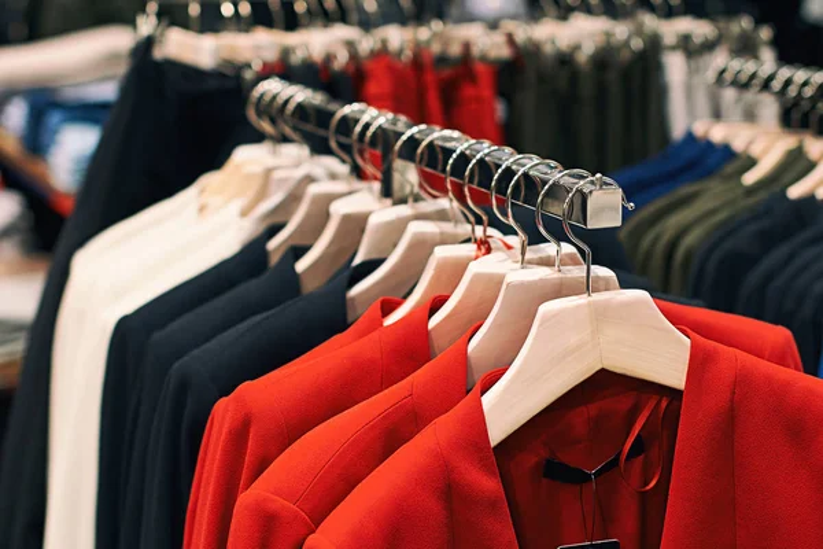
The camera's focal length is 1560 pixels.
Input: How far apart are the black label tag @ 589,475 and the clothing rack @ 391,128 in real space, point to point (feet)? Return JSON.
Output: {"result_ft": 1.5}
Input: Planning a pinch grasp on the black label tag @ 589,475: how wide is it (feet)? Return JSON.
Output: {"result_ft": 0.3}
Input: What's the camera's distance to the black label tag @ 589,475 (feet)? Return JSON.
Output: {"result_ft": 4.9}
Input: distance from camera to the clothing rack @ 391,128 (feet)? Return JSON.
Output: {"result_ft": 5.6}
